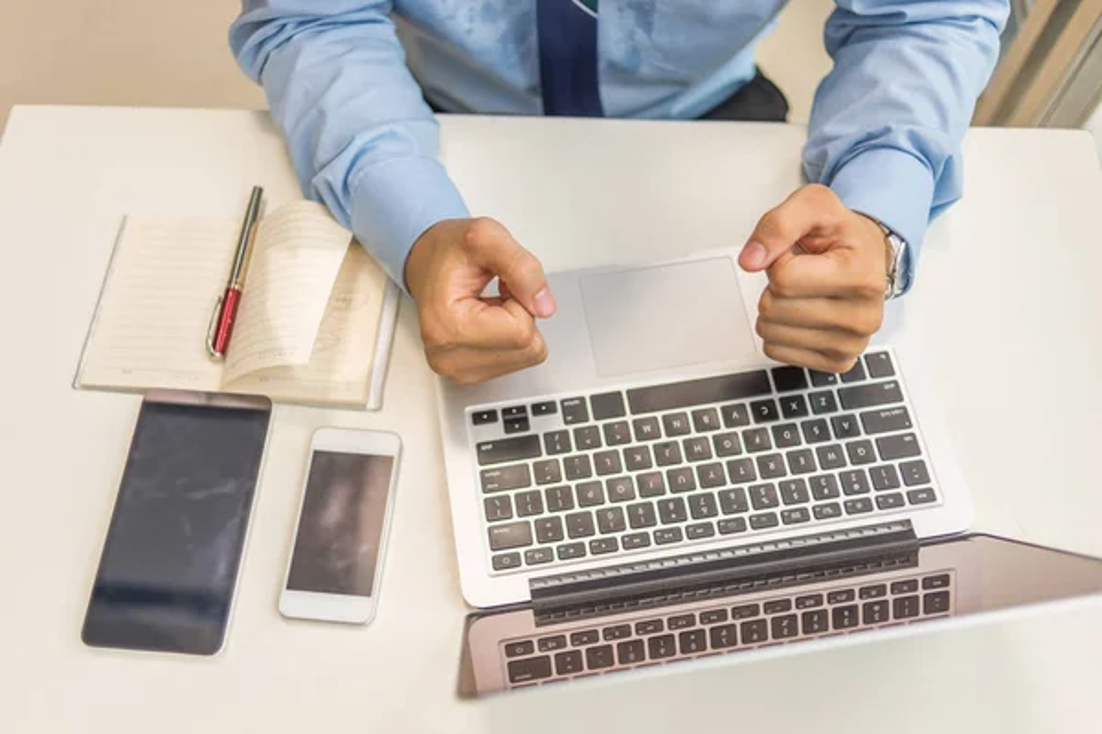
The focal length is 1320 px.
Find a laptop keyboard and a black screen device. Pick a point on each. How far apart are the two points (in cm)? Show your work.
Laptop keyboard: pixel (697, 461), depth ~ 83.8 cm
Black screen device: pixel (179, 525), depth ~ 83.5 cm
Gap across the image ~ 33.2 cm
Depth gap = 83.8 - 83.5 = 0.3 cm
Total distance = sqrt(gap across the image**2 + depth gap**2) = sqrt(33.2**2 + 0.3**2) = 33.2 cm
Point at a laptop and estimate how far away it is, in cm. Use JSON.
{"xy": [682, 443], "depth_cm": 84.3}
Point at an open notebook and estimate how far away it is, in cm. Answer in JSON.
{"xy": [278, 312], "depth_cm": 86.4}
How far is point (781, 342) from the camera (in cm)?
83.6
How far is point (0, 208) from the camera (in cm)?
94.1
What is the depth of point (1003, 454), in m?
0.863
